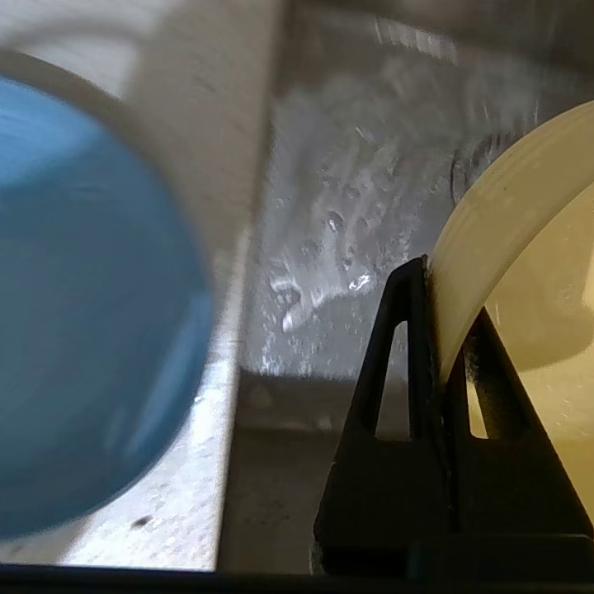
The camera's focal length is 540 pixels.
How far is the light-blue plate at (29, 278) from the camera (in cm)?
24.7
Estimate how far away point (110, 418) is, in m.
0.265
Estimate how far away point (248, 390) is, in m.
0.299
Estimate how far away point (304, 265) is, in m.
0.295
